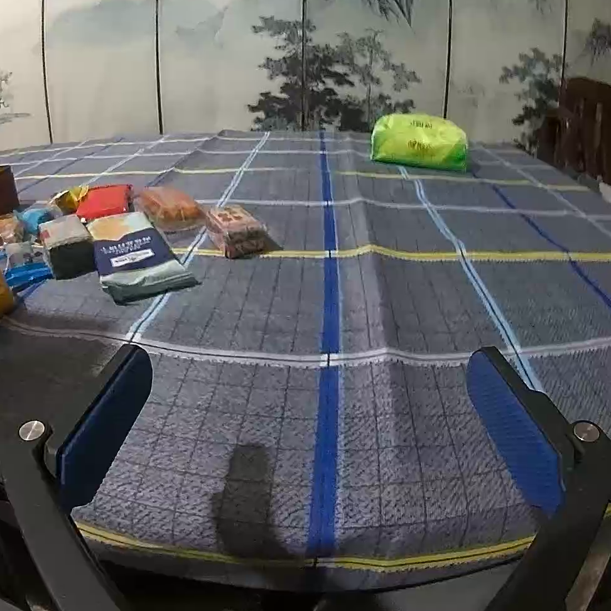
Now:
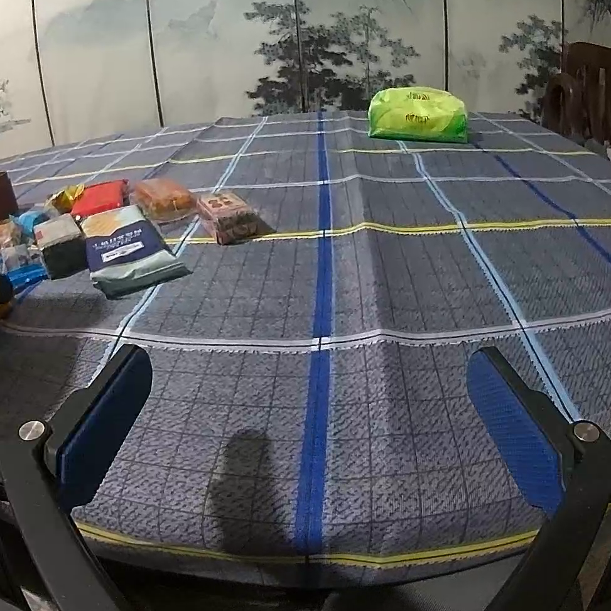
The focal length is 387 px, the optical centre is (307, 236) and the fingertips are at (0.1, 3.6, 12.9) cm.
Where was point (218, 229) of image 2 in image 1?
[228, 243]
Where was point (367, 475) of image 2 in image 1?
[376, 483]
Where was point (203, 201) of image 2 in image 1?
[213, 213]
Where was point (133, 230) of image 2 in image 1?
[142, 237]
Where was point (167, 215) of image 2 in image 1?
[174, 224]
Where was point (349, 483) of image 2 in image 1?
[359, 490]
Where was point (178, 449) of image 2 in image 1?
[193, 456]
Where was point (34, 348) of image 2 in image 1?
[39, 347]
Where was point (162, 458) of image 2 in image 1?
[177, 463]
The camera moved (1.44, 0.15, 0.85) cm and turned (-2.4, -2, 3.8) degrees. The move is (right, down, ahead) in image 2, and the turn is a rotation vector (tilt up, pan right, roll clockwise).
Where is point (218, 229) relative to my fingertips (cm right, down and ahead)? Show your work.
Match in image 1: (228, 243)
Lens distortion: small
Corrected for the turn = (228, 243) rotated by (2.4, 2, -3.8) degrees = (242, 232)
Shift in x = 242 - 218 = 24 px
Pixels from centre = 242 - 307 = -65 px
Depth = (focal length · move right - pixels from centre · move ahead) / shift = (387 · 1.44 - (-65) · 0.85) / 24 = (557.28 - (-55.25)) / 24 = 612.53 / 24 = 25.5 cm
Right of the camera = (x - centre x) · depth / focal length = (218 - 307) · 25.5 / 387 = -5.9 cm
Down from the camera = (y - centre y) · depth / focal length = (229 - 236) · 25.5 / 387 = -0.5 cm
Offset = (right, down, depth) - fingertips = (-5.9, -0.5, 25.5) - (0.1, 3.6, 12.9) = (-6.0, -4.1, 12.6) cm
Between the fingers? no
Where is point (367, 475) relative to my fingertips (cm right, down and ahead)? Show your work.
Match in image 1: (376, 483)
Lens distortion: too large to triangulate
Depth by eye ≈ 11.3 cm
Right of the camera ≈ 2.1 cm
Down from the camera ≈ 8.2 cm
Offset = (right, down, depth) - fingertips = (2.1, 8.2, 11.3) - (0.1, 3.6, 12.9) = (2.0, 4.6, -1.6) cm
Between the fingers? no
